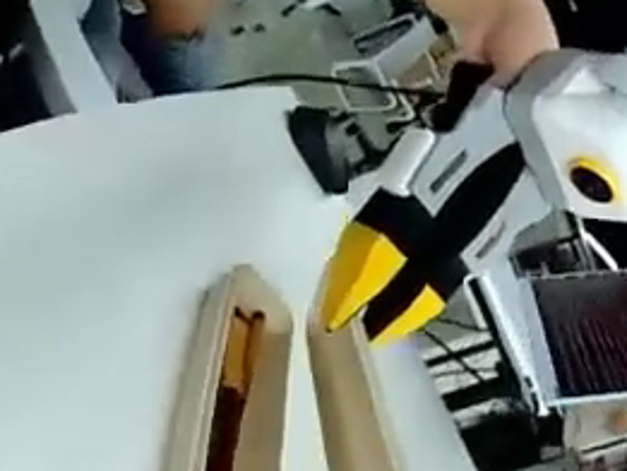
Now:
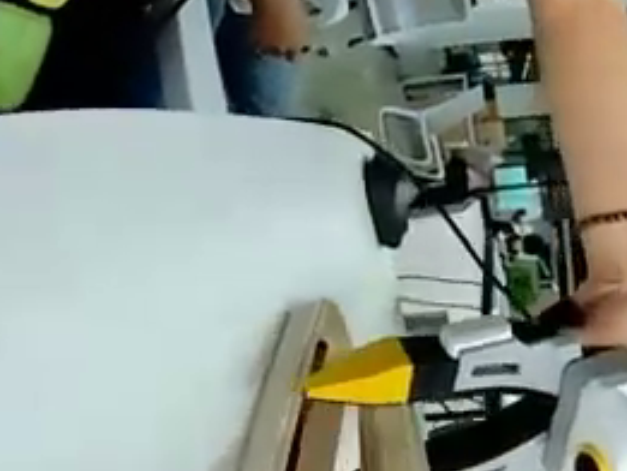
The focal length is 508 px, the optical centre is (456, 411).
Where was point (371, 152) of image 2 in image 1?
[294, 102]
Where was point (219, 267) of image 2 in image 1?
[108, 263]
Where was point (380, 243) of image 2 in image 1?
[325, 192]
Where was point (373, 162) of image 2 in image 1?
[297, 111]
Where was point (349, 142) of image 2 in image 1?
[266, 97]
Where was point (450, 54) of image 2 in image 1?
out of view
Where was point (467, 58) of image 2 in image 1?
out of view
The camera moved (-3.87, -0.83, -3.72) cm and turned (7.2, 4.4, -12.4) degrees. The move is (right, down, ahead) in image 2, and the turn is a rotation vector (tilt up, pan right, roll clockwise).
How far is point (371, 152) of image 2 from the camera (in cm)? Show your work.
Same point in image 1: (294, 102)
Lens distortion: too large to triangulate
Depth ≈ 49.5 cm
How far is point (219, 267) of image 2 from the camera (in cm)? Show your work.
Same point in image 1: (108, 263)
Lens distortion: too large to triangulate
Depth ≈ 20.6 cm
